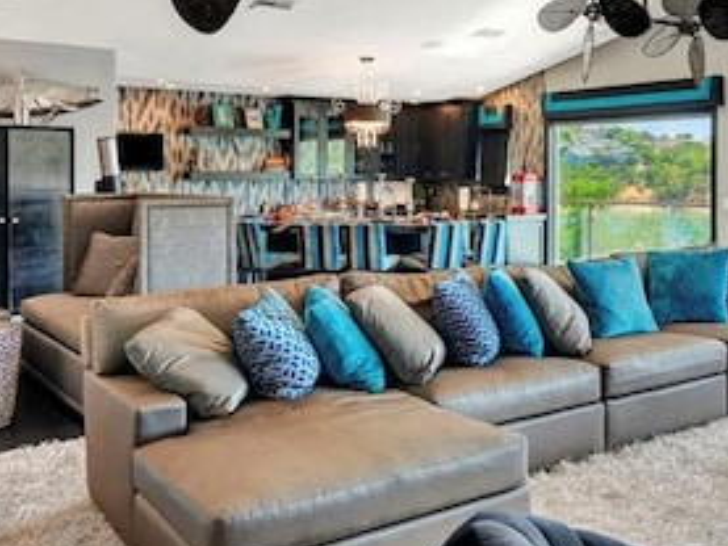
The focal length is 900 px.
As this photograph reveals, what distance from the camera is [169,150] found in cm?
1234

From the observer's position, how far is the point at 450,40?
9.90 m

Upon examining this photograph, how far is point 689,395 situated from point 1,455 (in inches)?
139

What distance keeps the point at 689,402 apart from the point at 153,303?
2745 millimetres

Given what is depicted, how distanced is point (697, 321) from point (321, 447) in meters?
3.13

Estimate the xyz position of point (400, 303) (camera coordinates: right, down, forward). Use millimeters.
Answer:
(180, 138, 4111)

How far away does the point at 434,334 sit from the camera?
4.13 metres

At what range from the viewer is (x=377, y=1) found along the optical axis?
8.58m

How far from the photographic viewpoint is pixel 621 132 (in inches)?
416

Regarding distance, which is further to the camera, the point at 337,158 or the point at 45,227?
the point at 337,158

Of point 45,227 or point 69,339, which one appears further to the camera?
point 45,227

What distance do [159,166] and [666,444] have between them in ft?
25.3

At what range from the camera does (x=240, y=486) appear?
271 centimetres

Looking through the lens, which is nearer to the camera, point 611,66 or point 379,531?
point 379,531

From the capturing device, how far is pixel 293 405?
3.60 meters

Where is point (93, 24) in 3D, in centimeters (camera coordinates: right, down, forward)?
(-233, -220, 870)

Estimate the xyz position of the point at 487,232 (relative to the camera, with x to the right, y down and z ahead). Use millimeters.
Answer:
(1455, -471, 10406)

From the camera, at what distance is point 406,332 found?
3.96 meters

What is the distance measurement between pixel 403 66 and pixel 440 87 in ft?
4.43

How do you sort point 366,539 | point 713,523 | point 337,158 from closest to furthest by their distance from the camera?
point 366,539
point 713,523
point 337,158

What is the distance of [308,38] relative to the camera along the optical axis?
955 cm

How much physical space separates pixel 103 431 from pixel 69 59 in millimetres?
6434

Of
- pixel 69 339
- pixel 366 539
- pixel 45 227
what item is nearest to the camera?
pixel 366 539
